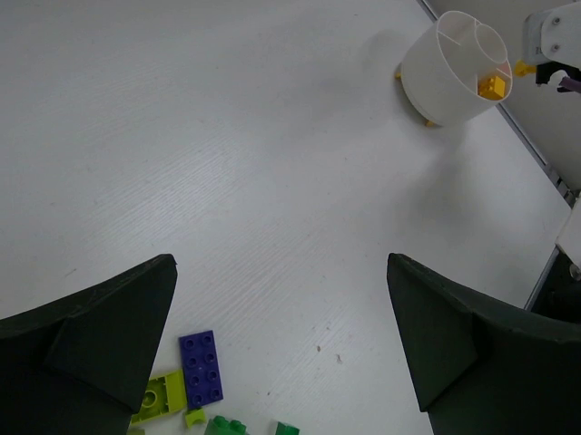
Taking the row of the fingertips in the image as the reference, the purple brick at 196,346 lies below it.
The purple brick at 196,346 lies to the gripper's left.
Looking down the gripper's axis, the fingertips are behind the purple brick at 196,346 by 0.035m.
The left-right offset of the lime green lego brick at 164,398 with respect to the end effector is 0.102m left.
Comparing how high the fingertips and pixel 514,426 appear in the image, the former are higher.
